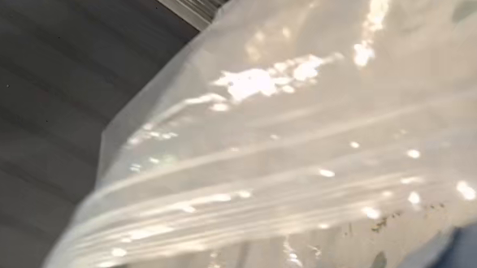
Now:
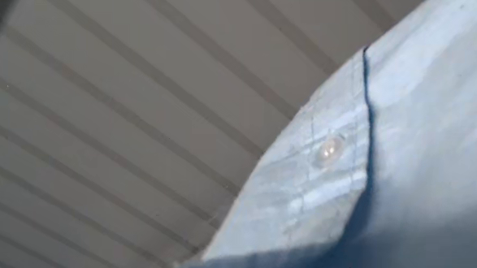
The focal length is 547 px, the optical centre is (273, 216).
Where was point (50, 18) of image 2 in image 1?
out of view
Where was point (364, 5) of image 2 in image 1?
out of view
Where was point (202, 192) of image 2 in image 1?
out of view
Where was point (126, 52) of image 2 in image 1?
out of view
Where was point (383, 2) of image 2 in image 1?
out of view
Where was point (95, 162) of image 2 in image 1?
out of view
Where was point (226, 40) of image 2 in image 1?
out of view
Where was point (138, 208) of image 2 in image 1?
out of view
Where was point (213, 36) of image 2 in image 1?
out of view
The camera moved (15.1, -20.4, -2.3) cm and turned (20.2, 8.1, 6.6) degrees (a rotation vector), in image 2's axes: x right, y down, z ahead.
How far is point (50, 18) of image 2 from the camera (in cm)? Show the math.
Match in image 1: out of view, so can't triangulate
Depth by eye ≈ 44.2 cm
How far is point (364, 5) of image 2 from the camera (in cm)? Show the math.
Match in image 1: out of view, so can't triangulate
Depth by eye ≈ 40.4 cm
